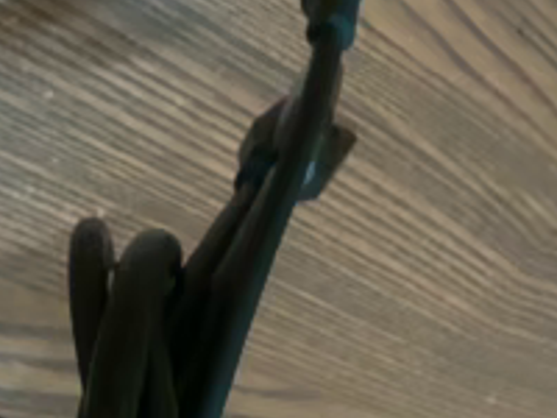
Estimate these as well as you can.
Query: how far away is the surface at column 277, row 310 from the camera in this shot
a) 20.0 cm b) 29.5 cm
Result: b) 29.5 cm
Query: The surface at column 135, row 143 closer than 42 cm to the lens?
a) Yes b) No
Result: a) Yes
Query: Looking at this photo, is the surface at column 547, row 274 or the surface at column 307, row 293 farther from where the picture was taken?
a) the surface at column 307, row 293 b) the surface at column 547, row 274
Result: b) the surface at column 547, row 274
